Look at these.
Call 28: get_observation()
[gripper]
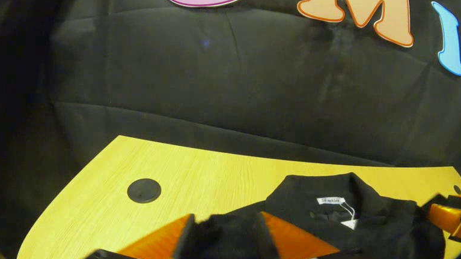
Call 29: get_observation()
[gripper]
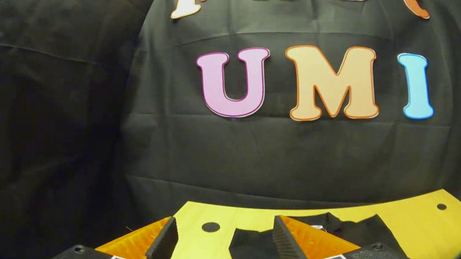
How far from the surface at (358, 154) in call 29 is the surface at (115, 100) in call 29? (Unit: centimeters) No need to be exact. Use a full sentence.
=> Between the surface at (115, 100) in call 29 and the surface at (358, 154) in call 29, the distance is 99 cm.
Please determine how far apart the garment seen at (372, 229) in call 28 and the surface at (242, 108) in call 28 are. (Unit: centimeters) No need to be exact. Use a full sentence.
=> From the garment seen at (372, 229) in call 28 to the surface at (242, 108) in call 28 it is 39 cm.
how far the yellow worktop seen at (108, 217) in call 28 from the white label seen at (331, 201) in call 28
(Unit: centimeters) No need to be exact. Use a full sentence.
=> As the crow flies, the yellow worktop seen at (108, 217) in call 28 to the white label seen at (331, 201) in call 28 is 31 cm.
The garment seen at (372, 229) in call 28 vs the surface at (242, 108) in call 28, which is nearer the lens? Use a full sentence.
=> Between the garment seen at (372, 229) in call 28 and the surface at (242, 108) in call 28, the one closer to the camera is the garment seen at (372, 229) in call 28.
